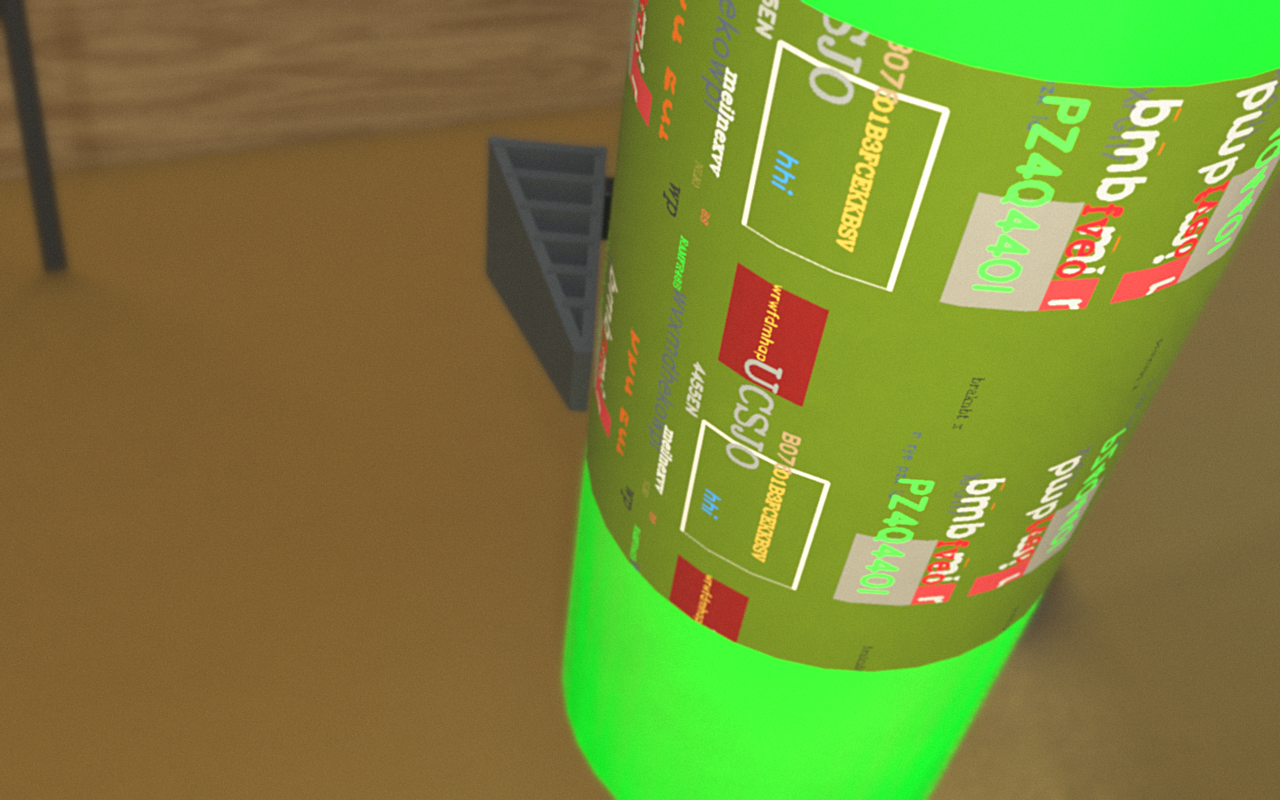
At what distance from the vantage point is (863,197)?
16.0cm

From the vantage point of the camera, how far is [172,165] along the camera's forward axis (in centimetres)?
300.0

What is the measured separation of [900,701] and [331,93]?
336.9cm

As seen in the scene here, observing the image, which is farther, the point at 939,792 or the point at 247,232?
the point at 247,232

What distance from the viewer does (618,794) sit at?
0.959 ft

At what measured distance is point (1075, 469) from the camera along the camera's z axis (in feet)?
0.659

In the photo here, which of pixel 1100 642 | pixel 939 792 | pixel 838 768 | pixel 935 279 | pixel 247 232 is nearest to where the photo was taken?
pixel 935 279

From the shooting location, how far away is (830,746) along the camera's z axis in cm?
24.9

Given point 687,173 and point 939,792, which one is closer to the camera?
point 687,173

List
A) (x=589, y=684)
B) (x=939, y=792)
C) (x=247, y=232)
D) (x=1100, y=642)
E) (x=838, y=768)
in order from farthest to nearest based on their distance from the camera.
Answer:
(x=247, y=232) > (x=1100, y=642) > (x=939, y=792) > (x=589, y=684) > (x=838, y=768)

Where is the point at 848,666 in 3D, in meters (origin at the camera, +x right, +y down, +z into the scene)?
(0.033, 0.043, 0.229)

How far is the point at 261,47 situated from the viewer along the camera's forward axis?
10.742 ft

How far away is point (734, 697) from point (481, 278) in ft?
4.144

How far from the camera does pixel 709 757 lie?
260mm

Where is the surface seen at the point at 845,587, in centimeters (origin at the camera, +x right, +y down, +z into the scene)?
(3.1, 2.8, 21.2)

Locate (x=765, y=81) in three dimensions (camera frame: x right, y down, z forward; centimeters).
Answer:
(1.4, -3.5, 15.8)

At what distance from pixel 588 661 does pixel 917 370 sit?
0.123 m

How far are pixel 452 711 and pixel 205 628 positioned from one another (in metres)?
0.155

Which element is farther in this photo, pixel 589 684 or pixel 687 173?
pixel 589 684

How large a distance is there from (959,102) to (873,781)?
0.155 meters

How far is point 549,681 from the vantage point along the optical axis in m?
0.576

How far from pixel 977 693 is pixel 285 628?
0.446 meters

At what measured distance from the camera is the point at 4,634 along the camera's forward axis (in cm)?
65.3
